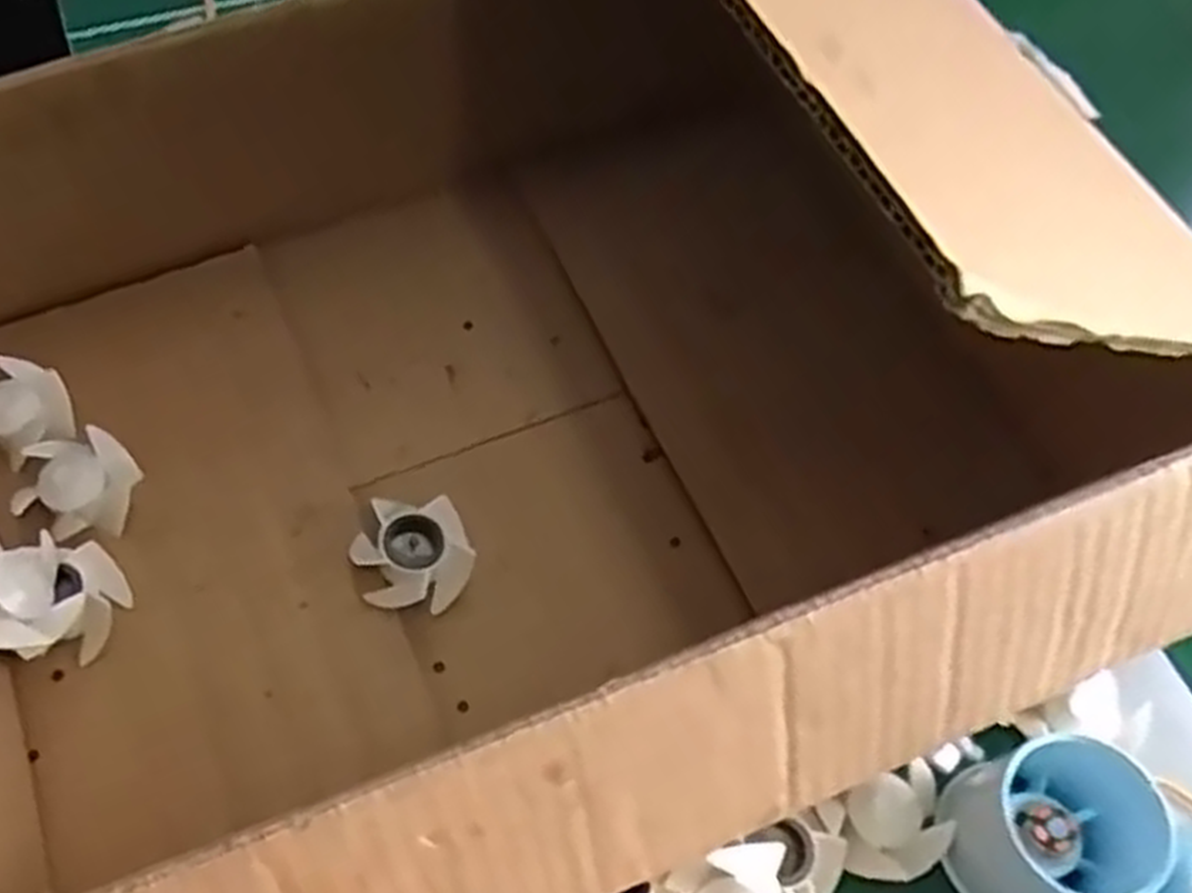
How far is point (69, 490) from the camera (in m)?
0.392
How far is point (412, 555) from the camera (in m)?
0.376
